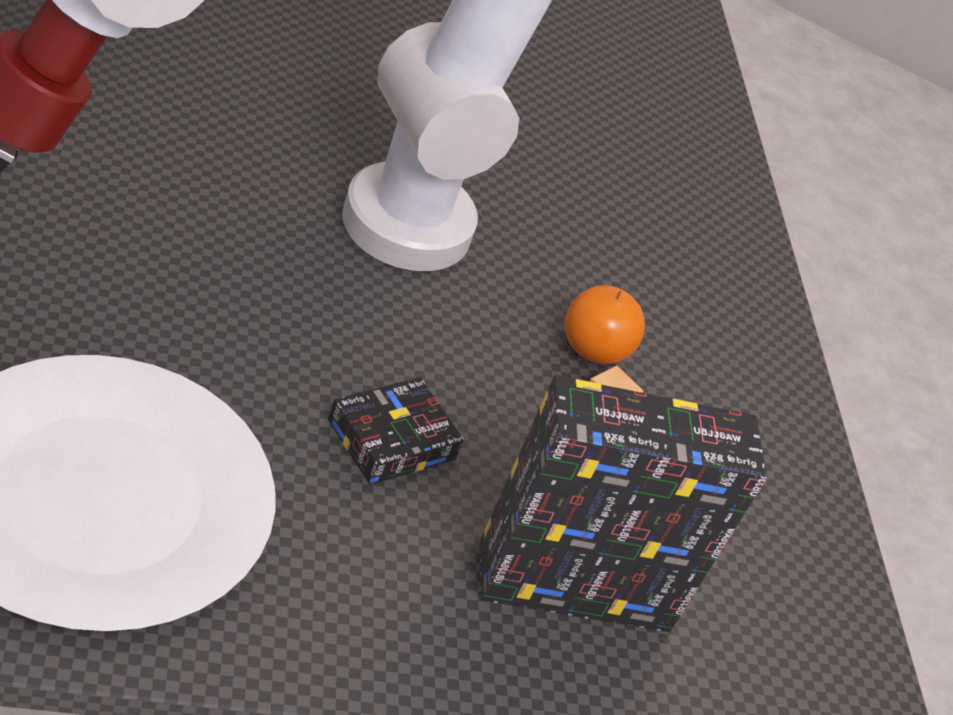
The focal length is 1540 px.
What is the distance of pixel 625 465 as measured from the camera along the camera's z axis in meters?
1.088

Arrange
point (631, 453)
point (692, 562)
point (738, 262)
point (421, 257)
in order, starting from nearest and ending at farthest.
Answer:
point (631, 453)
point (692, 562)
point (421, 257)
point (738, 262)

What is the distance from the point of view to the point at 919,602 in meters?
2.516

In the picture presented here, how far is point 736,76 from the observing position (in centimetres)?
186.2

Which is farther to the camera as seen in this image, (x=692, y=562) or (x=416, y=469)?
(x=416, y=469)

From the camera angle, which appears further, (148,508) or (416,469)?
(416,469)

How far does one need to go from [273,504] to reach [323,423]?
0.375ft

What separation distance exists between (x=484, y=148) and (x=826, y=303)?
1.777 metres

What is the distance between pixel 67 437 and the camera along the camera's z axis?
3.920 feet

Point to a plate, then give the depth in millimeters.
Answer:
(123, 493), 1172 millimeters

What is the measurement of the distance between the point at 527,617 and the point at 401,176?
17.22 inches

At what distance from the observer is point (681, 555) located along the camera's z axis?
1.159 metres

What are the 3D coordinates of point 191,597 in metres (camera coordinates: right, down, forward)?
(-0.206, 0.174, 1.112)

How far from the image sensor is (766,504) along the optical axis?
4.469 ft

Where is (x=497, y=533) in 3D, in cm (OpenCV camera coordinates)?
(1.6, 13.6, 118.7)

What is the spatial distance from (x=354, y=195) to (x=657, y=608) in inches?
19.58

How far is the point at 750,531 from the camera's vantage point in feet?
4.372

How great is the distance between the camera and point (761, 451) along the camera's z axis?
1112 millimetres
